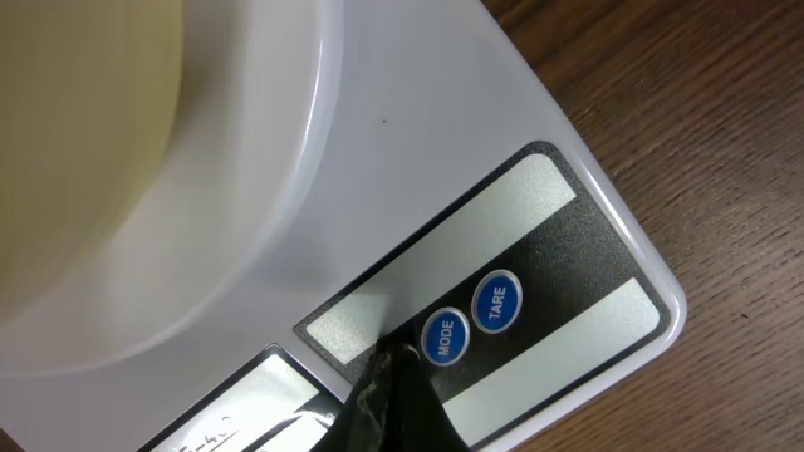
Prompt: Point the gripper at the white scale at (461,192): going by the camera picture, up or down?
(1) down (2) up
Response: (2)

Prompt: The white scale, left of the hand or right of it?
(1) left (2) right
Response: (2)

